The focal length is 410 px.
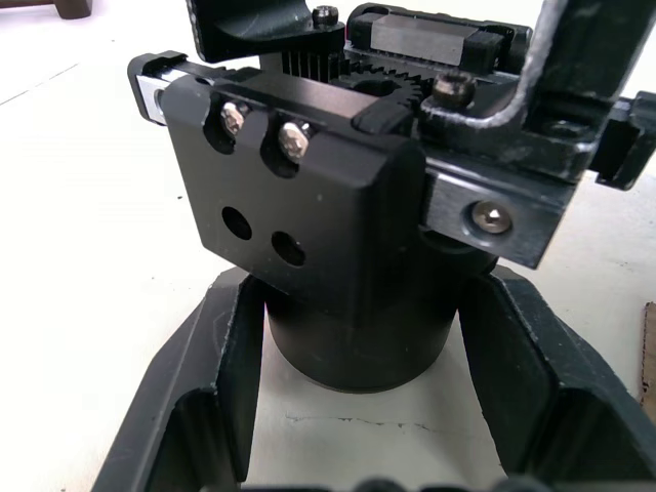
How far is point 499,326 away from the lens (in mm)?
71

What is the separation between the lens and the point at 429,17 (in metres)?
0.07

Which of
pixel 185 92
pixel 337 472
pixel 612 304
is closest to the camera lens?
pixel 185 92

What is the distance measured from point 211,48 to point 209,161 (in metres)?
0.03

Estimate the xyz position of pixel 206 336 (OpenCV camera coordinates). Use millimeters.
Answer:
(-19, 15, 64)

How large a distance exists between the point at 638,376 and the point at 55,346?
14.5 cm

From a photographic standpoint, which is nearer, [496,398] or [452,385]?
[496,398]

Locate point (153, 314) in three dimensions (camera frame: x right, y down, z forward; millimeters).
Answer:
(-47, 19, 108)

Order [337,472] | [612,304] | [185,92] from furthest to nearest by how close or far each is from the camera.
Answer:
[612,304]
[337,472]
[185,92]

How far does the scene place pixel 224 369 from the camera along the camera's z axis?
0.198 feet

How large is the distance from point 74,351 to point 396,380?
8.1 cm

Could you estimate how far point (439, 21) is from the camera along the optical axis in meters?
0.07

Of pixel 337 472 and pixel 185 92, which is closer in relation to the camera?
pixel 185 92

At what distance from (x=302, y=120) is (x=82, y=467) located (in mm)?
84

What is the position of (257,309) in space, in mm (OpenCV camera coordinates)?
(-14, 13, 81)

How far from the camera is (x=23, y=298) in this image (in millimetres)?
113

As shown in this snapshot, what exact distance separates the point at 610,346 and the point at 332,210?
0.09 meters

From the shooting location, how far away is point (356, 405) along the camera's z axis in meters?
0.09

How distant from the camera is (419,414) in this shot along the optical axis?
0.299 feet

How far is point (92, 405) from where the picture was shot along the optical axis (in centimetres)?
9.2

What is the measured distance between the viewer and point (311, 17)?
75mm

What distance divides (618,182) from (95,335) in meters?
0.12

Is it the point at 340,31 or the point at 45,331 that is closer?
the point at 340,31
